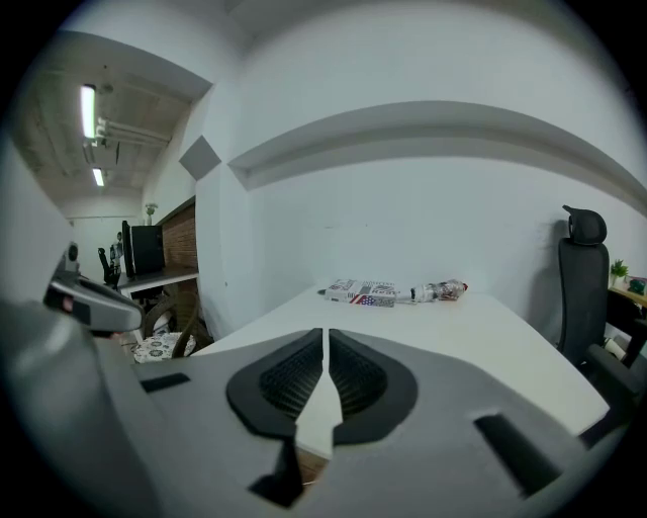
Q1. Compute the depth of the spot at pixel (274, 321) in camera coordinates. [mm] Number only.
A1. 428

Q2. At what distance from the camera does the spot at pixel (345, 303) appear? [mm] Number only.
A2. 540

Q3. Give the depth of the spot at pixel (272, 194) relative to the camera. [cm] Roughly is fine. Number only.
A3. 83

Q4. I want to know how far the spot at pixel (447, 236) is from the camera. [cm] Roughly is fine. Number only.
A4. 51

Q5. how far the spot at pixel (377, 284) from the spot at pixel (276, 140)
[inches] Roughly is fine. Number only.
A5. 32

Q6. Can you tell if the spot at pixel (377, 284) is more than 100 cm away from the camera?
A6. No.

